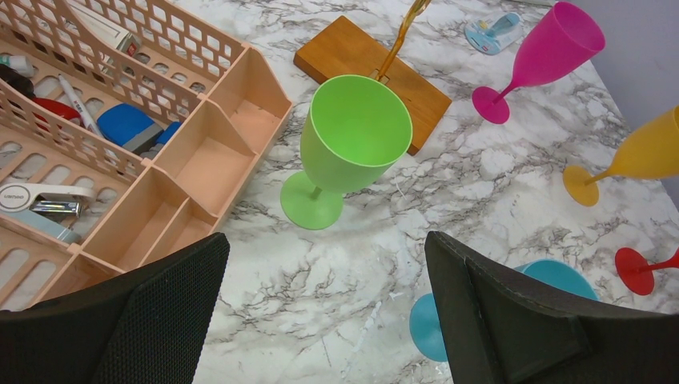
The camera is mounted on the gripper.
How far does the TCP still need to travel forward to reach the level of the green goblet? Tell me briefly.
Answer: Around 17.4 centimetres to go.
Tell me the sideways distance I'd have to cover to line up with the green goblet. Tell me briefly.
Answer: For the green goblet: 2.3 centimetres right.
